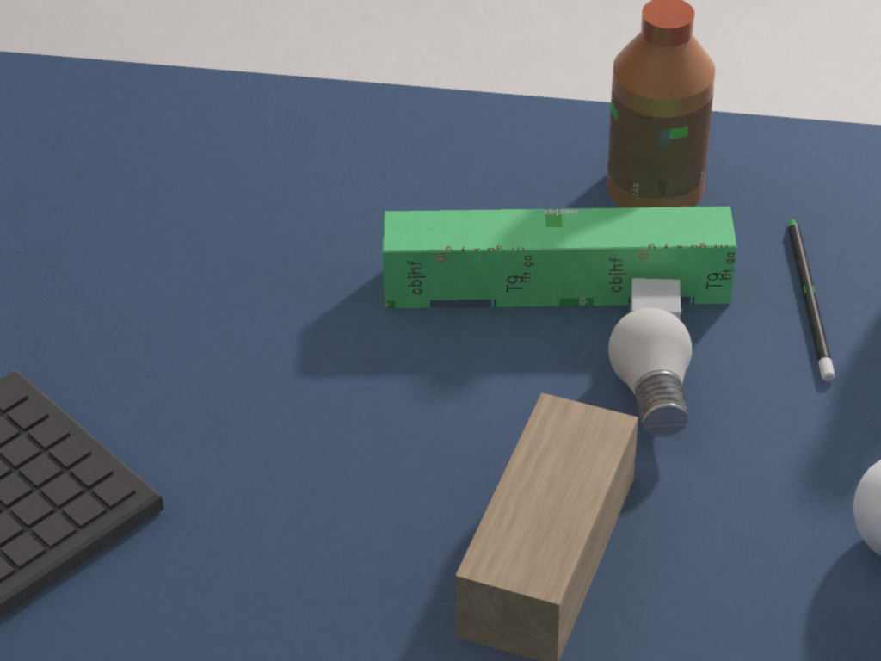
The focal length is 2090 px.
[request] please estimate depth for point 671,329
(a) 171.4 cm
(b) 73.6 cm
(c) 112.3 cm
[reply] c
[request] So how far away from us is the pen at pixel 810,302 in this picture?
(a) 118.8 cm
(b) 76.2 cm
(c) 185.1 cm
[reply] a
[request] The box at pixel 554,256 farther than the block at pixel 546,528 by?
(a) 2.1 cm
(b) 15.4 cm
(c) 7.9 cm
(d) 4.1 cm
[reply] b
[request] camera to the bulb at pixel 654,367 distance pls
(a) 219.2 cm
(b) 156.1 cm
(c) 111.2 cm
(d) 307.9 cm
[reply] c
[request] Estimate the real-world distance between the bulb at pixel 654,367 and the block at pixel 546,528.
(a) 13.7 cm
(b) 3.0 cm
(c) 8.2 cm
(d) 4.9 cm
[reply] a
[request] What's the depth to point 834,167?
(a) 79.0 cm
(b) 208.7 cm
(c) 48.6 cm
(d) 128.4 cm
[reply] d
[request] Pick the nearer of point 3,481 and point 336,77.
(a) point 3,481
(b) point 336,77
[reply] a
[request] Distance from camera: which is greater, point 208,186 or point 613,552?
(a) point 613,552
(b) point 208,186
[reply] b
